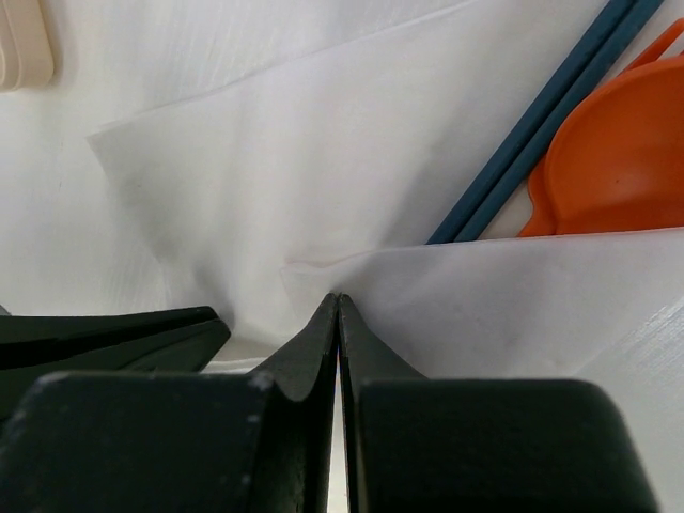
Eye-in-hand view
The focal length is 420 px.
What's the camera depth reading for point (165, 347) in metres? 0.146 m
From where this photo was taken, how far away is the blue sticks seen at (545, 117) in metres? 0.106 m
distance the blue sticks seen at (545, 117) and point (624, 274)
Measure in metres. 0.045 m
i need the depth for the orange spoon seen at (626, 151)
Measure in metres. 0.093 m
